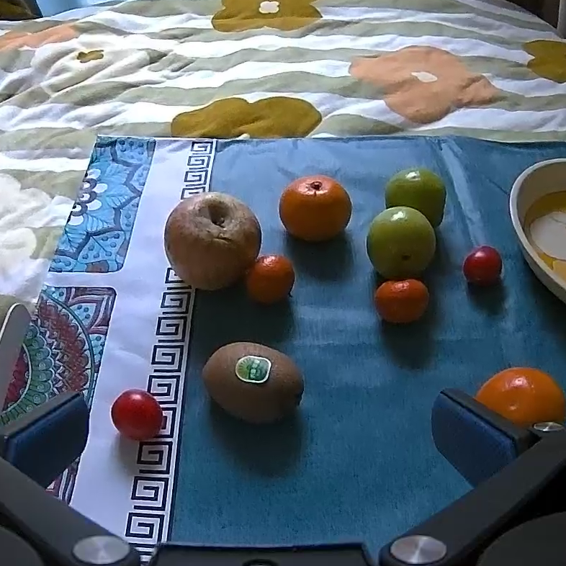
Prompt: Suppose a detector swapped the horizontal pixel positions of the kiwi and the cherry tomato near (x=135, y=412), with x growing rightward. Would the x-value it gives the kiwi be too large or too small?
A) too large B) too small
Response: B) too small

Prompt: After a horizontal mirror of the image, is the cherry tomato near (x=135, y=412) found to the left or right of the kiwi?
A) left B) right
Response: B) right

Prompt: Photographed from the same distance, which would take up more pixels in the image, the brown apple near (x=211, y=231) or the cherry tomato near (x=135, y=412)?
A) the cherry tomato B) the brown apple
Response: B) the brown apple

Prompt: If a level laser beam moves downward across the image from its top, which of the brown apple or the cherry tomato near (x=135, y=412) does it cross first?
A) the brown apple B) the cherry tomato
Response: A) the brown apple

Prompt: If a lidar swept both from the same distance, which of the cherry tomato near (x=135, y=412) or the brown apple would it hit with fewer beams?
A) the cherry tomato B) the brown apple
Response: A) the cherry tomato

